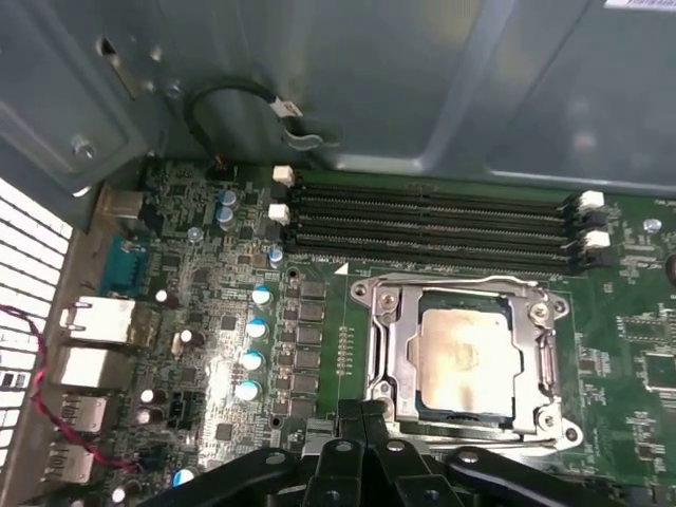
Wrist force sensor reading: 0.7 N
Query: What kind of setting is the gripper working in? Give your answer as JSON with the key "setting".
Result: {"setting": "inside a metal computer case, above a green circuit board"}
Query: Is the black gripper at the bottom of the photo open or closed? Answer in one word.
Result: Closed
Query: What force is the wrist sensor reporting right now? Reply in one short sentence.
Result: The wrist sensor is reporting 0.7 N.
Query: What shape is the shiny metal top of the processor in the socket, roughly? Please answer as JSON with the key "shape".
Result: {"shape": "rectangular"}
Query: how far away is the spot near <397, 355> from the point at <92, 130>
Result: The straight-line distance between the point at <92, 130> and the spot near <397, 355> is 14.4 centimetres.
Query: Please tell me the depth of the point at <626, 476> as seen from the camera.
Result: From where the picture was taken, the point at <626, 476> is about 17.3 centimetres away.
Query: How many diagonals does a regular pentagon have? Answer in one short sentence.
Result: A regular pentagon has five diagonals.
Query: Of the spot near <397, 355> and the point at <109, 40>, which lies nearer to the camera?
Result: Of the spot near <397, 355> and the point at <109, 40>, the camera is closer to the point at <109, 40>.
